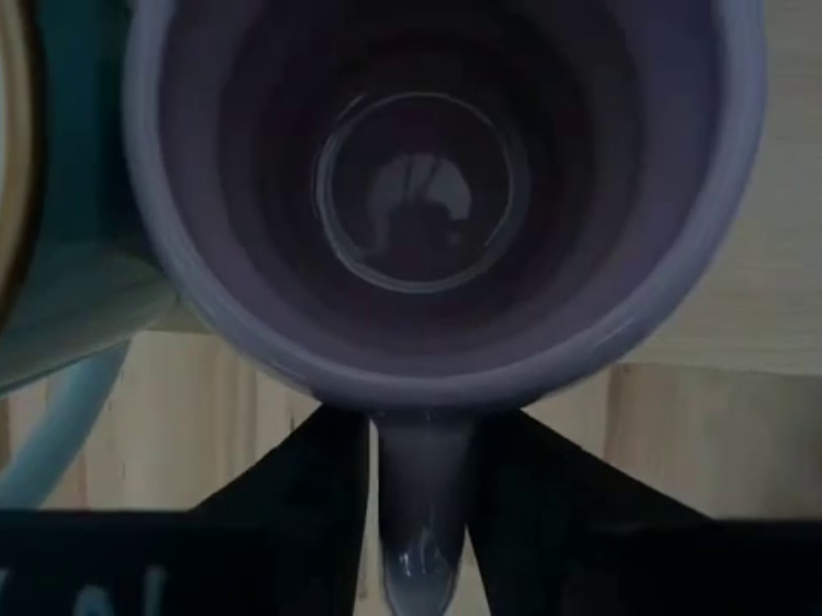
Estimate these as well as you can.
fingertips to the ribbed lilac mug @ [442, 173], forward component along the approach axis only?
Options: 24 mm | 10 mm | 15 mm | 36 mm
36 mm
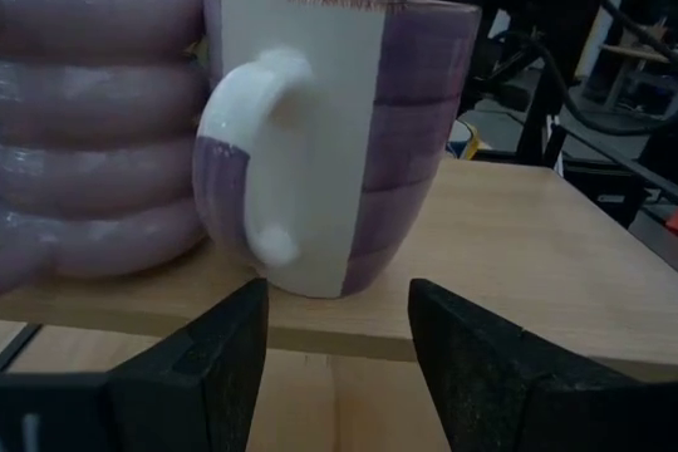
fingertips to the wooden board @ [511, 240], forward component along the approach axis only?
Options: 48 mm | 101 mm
101 mm
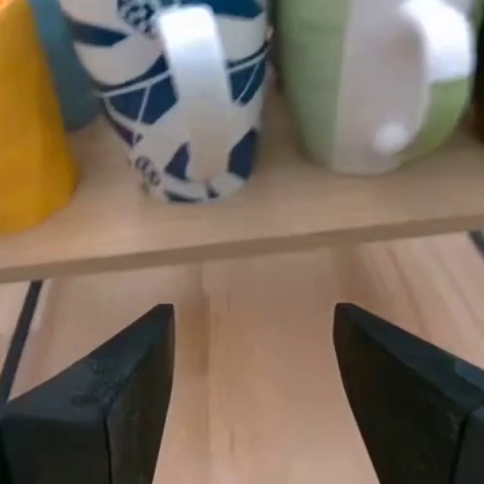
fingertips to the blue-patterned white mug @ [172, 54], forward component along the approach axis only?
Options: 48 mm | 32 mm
48 mm
